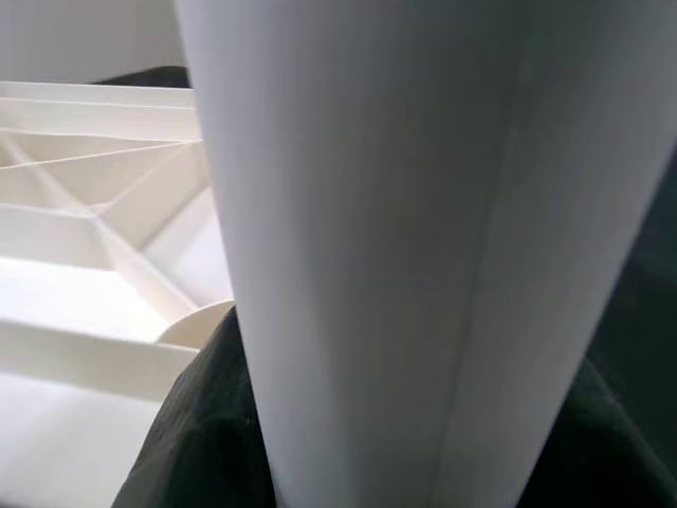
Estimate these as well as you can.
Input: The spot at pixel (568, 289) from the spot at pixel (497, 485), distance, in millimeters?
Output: My estimate is 29 millimeters.
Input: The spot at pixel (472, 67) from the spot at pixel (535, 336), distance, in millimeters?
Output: My estimate is 33 millimeters.
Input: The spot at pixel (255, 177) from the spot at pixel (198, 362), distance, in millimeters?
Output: My estimate is 34 millimeters.
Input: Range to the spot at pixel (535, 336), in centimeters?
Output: 5.1 centimeters or so.
